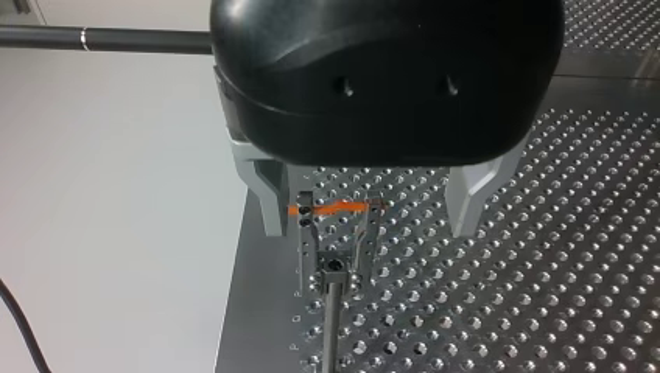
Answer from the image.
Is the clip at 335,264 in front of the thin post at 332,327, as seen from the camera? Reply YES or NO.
YES.
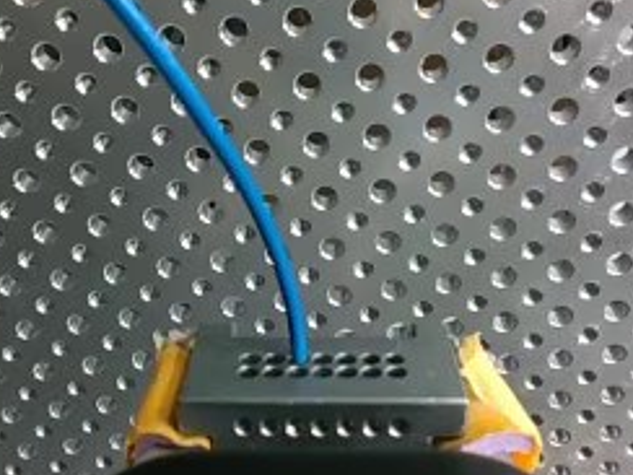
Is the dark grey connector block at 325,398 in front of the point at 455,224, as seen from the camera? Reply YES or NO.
YES.
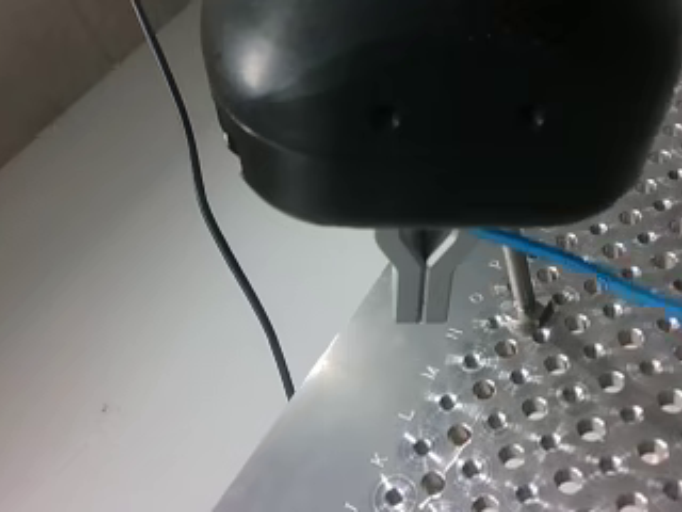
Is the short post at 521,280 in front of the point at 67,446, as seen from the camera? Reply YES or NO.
YES.
